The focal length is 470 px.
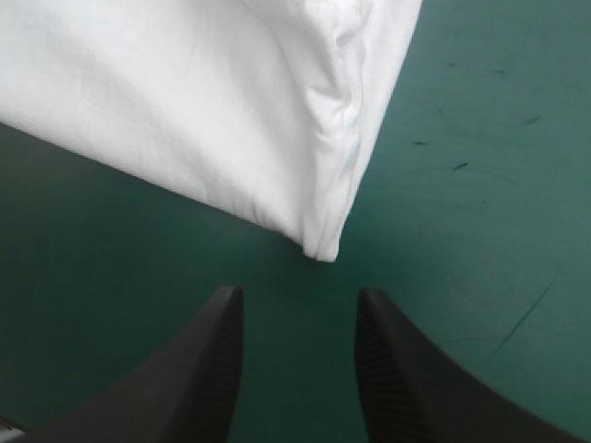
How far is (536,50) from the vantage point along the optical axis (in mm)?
186

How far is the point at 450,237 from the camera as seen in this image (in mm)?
196

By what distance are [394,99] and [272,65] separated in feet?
0.170

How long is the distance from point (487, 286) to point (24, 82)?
21.0 cm

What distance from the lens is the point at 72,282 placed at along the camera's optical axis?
0.689 feet

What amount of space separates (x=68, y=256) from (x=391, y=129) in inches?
5.88

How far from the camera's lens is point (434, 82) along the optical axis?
0.191m

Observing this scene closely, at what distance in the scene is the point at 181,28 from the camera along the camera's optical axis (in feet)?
0.637

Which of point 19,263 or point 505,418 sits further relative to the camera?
point 19,263

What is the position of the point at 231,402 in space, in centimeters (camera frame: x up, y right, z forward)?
(-4.1, -1.5, 11.1)

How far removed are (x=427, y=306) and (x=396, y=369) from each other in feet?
0.393

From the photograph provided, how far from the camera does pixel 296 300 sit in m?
0.203

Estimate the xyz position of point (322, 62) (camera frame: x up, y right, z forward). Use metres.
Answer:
(0.055, 0.009, 0.161)

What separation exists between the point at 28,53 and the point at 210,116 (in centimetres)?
8.1

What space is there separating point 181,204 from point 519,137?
0.465ft

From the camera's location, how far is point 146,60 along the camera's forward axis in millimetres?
195

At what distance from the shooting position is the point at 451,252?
0.643 feet

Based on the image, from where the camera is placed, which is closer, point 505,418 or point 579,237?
point 505,418

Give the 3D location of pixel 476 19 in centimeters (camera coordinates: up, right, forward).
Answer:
(8.1, 7.2, 18.7)

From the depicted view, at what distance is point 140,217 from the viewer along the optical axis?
20.5cm
